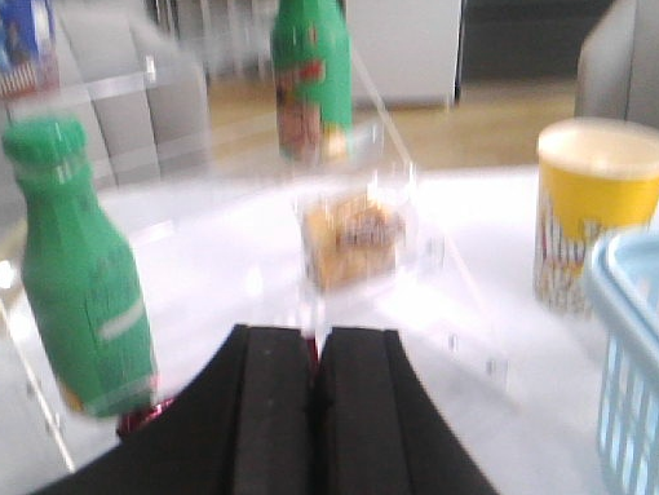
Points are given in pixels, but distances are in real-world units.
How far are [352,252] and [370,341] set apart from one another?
0.40 metres

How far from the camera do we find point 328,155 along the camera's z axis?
532mm

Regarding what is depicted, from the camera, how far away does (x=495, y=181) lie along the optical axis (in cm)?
93.6

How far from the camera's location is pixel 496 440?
533 millimetres

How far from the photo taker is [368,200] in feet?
1.69

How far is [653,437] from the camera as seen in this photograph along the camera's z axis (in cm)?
39.2

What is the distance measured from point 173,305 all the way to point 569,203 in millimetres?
423

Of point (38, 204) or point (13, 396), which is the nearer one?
point (38, 204)

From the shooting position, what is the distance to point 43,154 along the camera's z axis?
1.091 feet

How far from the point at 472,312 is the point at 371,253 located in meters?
0.21

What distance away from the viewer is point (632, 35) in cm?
158.6

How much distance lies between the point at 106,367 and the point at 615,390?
33.9 cm

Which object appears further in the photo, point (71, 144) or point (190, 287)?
point (190, 287)

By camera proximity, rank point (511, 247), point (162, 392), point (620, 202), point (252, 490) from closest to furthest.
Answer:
point (252, 490) → point (162, 392) → point (620, 202) → point (511, 247)

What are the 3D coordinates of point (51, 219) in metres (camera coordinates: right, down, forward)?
(-0.157, -0.016, 0.356)

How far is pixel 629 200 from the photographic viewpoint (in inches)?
22.37

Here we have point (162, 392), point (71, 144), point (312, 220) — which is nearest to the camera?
point (71, 144)

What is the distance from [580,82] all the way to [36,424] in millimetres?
1524

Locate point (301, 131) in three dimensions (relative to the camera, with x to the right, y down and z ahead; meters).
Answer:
(-0.023, -0.097, 0.527)

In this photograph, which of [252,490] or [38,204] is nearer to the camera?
[252,490]

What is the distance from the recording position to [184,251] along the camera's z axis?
80.9 centimetres

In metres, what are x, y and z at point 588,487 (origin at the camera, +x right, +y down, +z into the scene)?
(0.195, 0.180, 0.491)

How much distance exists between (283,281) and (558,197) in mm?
315
